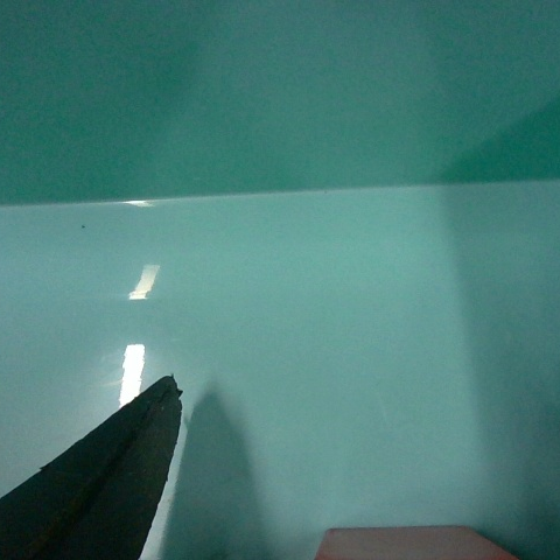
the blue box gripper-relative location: Left 0.4in, up 2.2in, forward 1.1in.
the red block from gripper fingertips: 1.1in.
